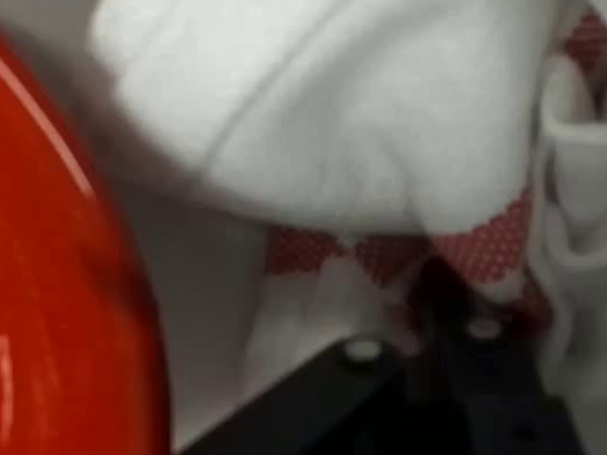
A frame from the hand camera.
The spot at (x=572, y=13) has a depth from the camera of 5 in.
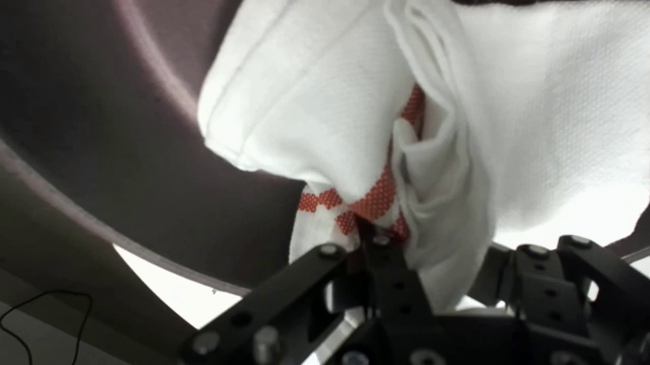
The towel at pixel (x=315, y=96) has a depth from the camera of 5 in.
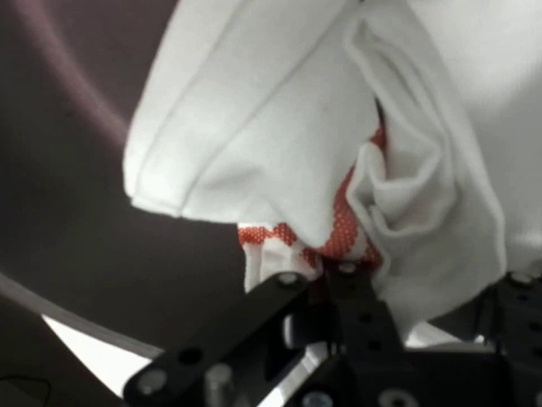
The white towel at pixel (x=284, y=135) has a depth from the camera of 5 in.
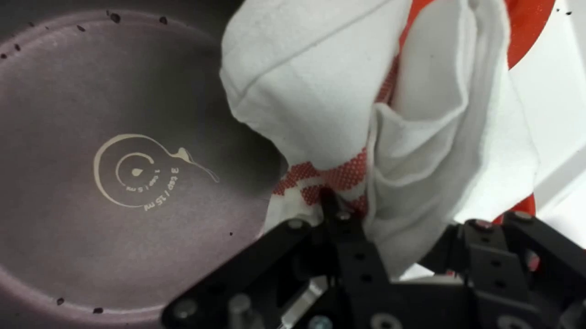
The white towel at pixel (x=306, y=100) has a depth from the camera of 5 in.
